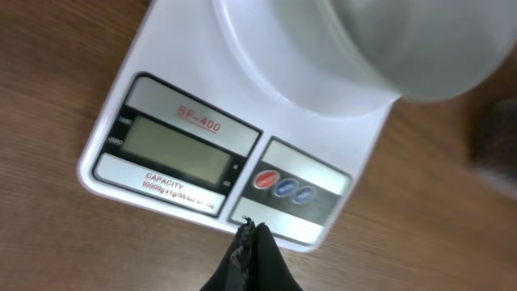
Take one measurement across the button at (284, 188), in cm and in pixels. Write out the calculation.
True size ≈ 1.4 cm
Opposite edges: (277, 196), (293, 179)
Apparent size = √((293 - 277)² + (196 - 179)²) = 23 px
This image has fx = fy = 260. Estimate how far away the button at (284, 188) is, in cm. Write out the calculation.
Distance from the camera = focal length × true size / apparent size = 260 × 1.4 / 23 = 15.8 cm
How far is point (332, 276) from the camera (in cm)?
21.3
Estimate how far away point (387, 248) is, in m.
0.234
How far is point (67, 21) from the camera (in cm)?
12.1
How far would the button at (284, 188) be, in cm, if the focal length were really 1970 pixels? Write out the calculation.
Distance from the camera = focal length × true size / apparent size = 1970 × 1.4 / 23 = 119.9 cm
